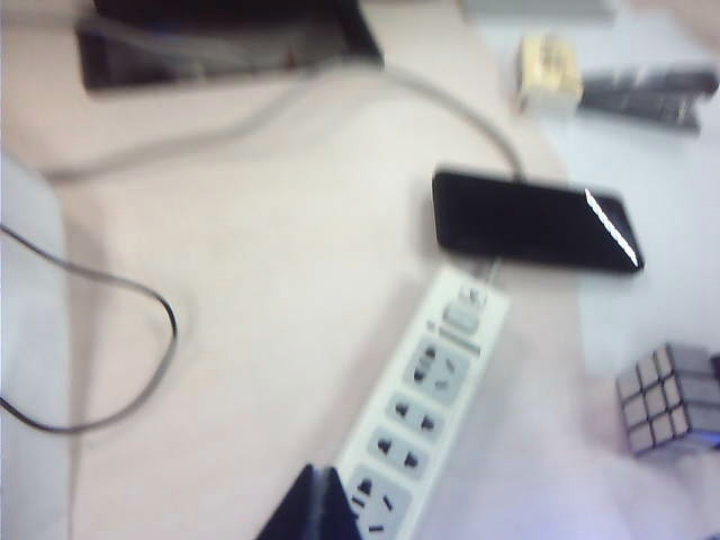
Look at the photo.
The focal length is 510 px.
[request] Does reaching the power strip near (422, 417) mean moving the hand left or right? Return JSON.
[reply] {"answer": "right"}
[request] Is the button near (457, 323) beyond where the jaws end up after a 4.9 in advance along their pointing direction? Return JSON.
[reply] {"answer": true}
[request] Determine the axial distance between the fingertips and the power strip near (422, 417). In inches, please. Return JSON.
[reply] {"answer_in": 6.1}
[request] If the gripper were to line up with the button near (457, 323), would it shift left or right? Return JSON.
[reply] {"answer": "right"}
